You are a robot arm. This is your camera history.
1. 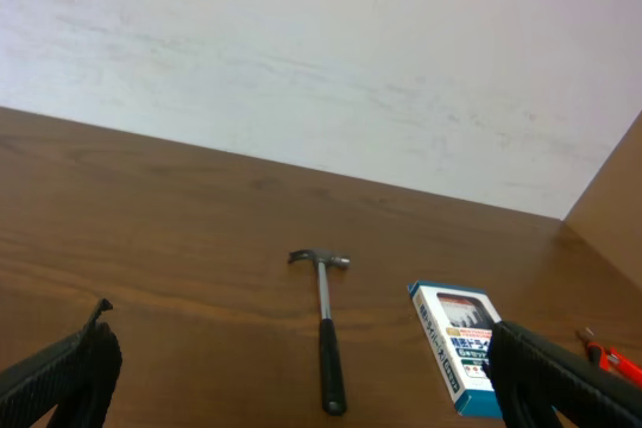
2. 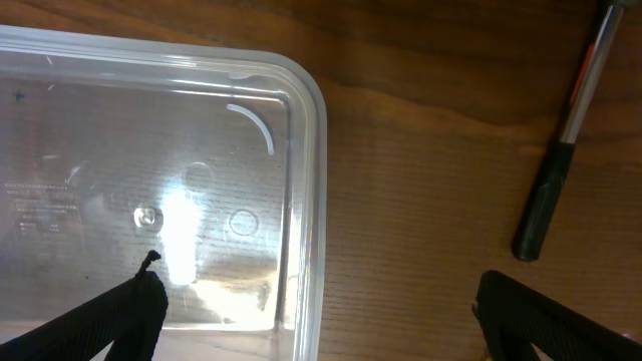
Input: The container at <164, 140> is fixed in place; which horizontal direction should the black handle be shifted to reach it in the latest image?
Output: Left
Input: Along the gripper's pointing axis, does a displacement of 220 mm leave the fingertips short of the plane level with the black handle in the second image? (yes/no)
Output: No
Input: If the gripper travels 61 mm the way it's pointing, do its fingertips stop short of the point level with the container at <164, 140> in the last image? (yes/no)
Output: Yes
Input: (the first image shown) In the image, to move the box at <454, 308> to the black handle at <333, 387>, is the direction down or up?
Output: Down
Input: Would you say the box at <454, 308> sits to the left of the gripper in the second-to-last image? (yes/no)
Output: No
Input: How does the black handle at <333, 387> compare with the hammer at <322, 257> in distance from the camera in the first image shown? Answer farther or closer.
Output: Closer
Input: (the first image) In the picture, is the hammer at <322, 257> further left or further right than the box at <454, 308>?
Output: Left
